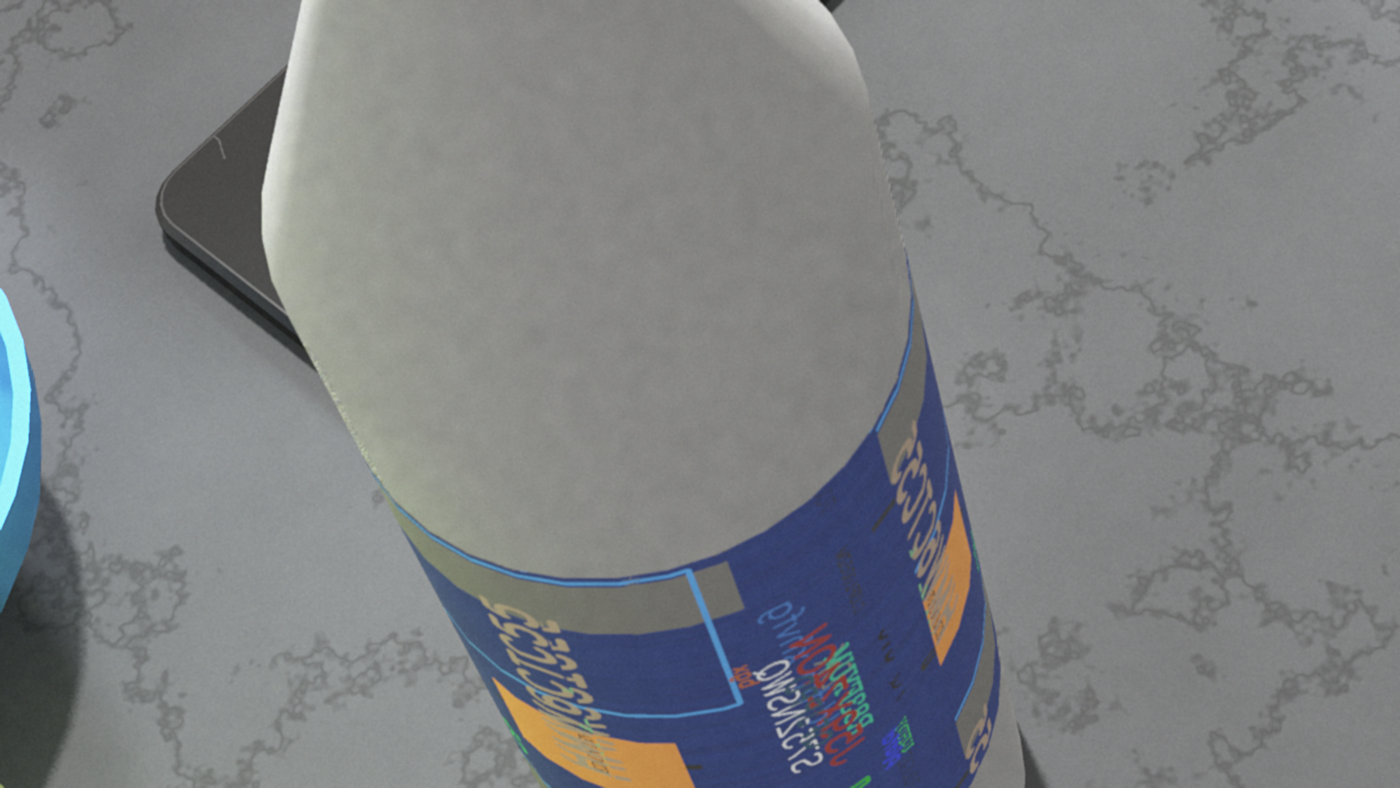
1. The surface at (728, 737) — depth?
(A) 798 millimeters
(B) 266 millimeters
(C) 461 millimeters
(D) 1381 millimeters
(C)
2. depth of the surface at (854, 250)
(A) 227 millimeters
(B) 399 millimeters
(B)
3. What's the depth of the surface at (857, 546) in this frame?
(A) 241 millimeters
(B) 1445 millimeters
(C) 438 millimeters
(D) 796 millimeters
(C)
